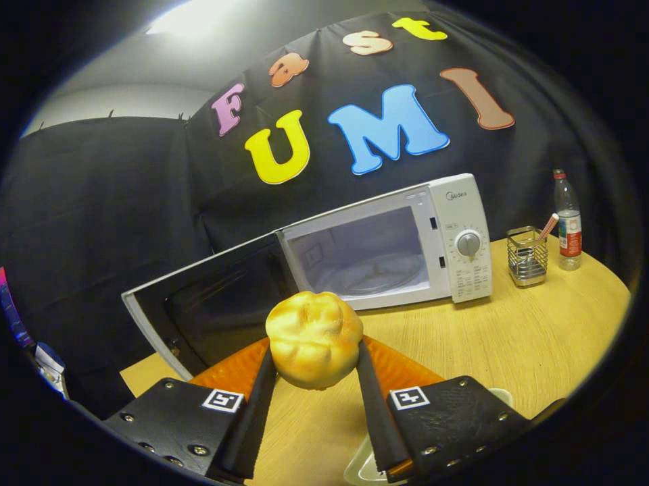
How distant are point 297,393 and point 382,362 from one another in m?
0.255

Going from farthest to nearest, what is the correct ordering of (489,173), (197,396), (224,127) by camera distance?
(224,127)
(489,173)
(197,396)

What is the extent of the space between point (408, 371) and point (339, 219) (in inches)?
13.63

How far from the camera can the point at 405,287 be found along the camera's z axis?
41.3cm

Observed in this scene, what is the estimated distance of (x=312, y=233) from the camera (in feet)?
1.552

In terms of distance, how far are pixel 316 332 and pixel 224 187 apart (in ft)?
3.406

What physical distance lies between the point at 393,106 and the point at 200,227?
1090 mm

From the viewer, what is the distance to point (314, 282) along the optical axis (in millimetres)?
469

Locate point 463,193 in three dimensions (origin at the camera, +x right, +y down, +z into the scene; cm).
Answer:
(21.7, -9.1, 28.8)

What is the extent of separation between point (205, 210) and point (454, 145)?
3.769ft

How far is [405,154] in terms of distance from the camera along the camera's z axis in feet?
1.965

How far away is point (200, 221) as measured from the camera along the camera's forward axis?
3.445 feet

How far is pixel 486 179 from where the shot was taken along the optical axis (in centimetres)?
50.6

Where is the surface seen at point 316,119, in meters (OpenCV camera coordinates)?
(-0.027, -0.527, 0.697)

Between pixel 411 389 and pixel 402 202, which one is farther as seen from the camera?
pixel 402 202

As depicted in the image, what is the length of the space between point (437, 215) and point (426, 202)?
3.0cm

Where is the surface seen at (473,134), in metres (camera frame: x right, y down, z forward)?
(0.450, -0.379, 0.471)

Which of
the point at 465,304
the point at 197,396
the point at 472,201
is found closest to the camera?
the point at 197,396

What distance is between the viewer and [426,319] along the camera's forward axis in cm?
34.3

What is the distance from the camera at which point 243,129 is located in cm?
85.0

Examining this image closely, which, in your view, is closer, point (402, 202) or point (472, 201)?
point (472, 201)

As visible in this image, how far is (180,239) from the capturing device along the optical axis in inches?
36.72

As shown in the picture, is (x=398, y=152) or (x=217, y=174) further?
(x=217, y=174)
